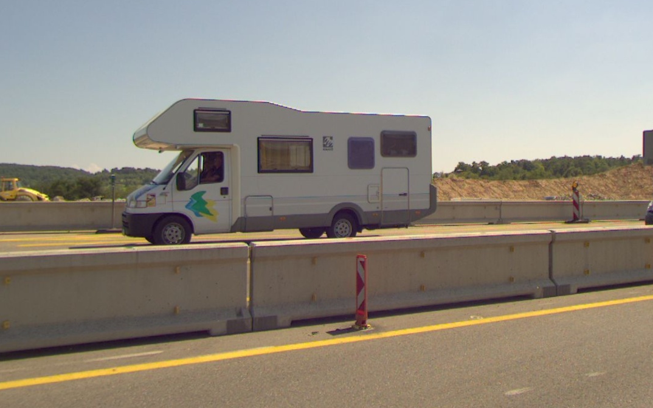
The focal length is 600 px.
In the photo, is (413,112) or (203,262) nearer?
(203,262)

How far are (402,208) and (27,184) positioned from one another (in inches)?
2019

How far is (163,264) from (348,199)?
8082 mm

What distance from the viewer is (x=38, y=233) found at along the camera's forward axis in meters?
14.4

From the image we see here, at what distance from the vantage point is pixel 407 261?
6.73m

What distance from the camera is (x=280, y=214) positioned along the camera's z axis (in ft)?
41.9

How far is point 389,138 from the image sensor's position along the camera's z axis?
13676mm

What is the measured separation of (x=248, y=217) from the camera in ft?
41.3

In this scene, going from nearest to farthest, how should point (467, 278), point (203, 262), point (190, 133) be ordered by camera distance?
point (203, 262) → point (467, 278) → point (190, 133)

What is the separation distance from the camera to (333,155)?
13.2 m

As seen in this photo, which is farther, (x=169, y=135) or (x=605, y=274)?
(x=169, y=135)

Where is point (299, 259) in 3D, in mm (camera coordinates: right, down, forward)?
(-267, 535, 6156)

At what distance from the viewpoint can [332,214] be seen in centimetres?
1324

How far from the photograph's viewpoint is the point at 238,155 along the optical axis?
14166 mm

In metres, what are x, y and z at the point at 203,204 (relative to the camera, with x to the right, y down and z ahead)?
(-2.44, 0.00, 12.19)

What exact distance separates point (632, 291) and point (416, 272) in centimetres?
305

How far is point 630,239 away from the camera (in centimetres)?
843

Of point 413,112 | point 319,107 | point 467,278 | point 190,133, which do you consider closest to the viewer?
point 467,278

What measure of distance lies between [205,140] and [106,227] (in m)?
5.51

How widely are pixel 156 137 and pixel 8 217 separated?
5.15m

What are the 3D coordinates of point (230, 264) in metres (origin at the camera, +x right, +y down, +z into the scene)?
(-0.91, 0.55, 5.83)

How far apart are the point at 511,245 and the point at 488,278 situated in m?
0.49

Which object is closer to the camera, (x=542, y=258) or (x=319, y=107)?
(x=542, y=258)
